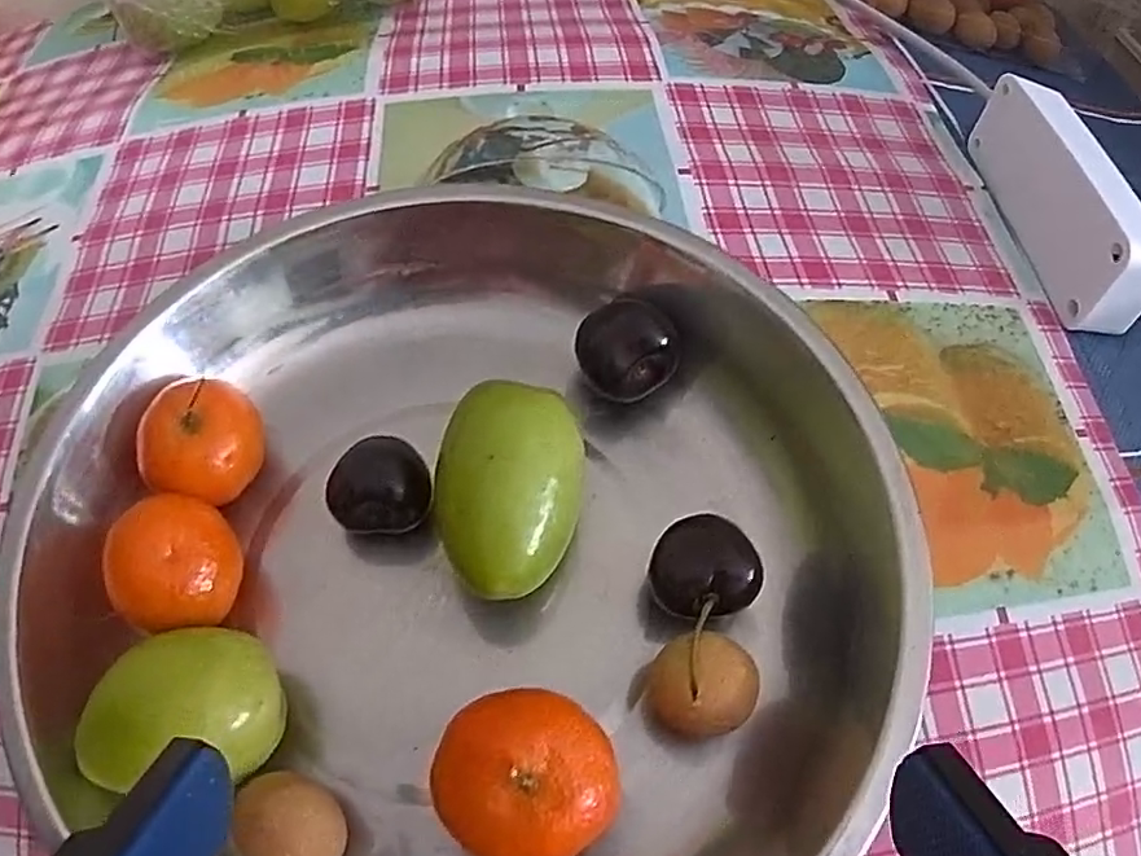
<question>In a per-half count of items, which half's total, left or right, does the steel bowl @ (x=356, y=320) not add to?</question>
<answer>Right</answer>
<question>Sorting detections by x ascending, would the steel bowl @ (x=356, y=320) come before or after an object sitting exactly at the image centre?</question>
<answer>Before</answer>
